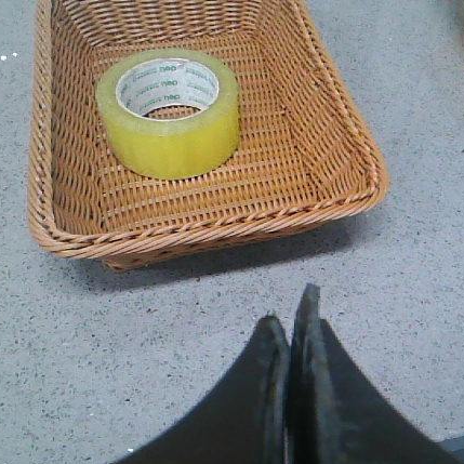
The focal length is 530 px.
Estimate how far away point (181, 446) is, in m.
0.068
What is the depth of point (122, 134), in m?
0.404
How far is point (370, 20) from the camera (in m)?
0.635
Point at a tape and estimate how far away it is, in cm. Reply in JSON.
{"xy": [151, 80], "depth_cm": 45.7}
